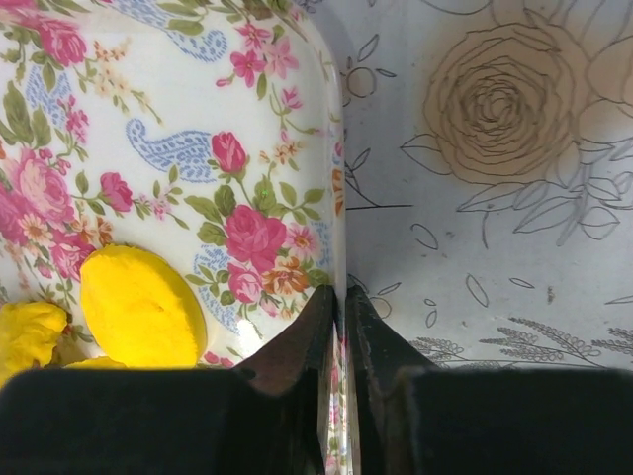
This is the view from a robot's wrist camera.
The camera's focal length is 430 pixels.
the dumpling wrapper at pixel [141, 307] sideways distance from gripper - left by 8 centimetres
